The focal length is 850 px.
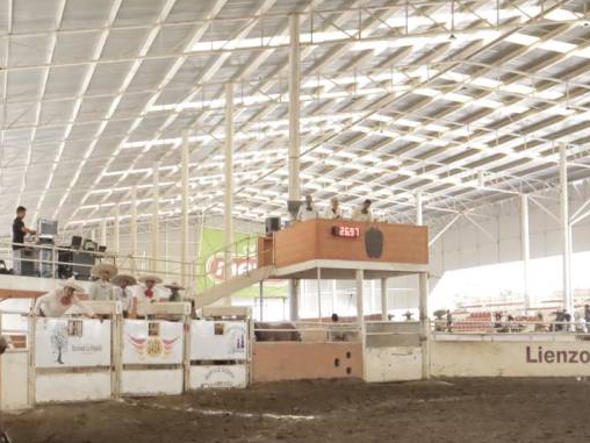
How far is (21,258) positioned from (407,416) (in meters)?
11.2

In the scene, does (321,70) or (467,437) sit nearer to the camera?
(467,437)

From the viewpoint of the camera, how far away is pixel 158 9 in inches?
774

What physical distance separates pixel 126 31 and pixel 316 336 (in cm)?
879

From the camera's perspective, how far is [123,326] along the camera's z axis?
14.3 m

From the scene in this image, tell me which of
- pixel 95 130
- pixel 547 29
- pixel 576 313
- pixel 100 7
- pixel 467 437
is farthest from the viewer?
pixel 576 313

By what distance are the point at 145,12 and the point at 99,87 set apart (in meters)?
5.46

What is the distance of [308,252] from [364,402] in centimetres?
686

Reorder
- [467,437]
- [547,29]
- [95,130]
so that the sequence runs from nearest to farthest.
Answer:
[467,437] → [547,29] → [95,130]

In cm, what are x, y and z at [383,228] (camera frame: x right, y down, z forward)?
(214, 20, 2148)

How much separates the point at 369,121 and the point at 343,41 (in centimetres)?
1086

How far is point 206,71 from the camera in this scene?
2572 centimetres

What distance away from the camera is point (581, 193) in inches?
1805

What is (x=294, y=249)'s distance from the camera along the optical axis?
68.6 ft

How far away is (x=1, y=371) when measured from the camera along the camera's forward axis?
36.9 ft

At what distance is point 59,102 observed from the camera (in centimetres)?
2554

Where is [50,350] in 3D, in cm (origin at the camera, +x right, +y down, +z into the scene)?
(-379, 199, 1277)

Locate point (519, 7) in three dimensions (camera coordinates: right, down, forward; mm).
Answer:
(5839, -5606, 23579)

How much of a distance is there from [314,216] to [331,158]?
59.7ft

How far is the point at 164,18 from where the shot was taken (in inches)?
789

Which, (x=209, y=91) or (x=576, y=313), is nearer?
(x=209, y=91)

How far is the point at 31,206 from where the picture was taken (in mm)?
42493

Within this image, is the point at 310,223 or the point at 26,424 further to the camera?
the point at 310,223
